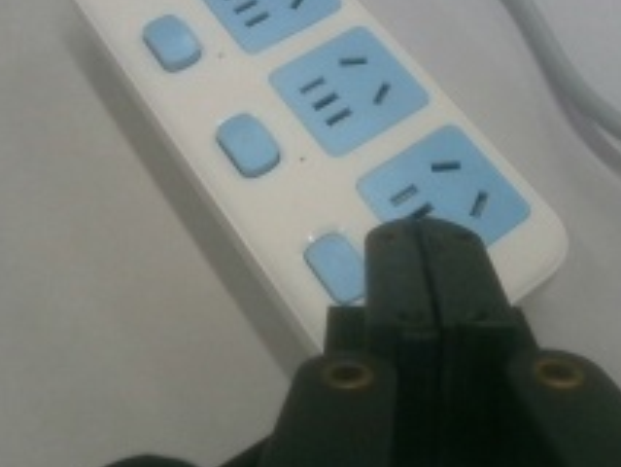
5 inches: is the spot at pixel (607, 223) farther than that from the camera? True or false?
true
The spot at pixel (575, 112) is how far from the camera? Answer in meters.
0.206
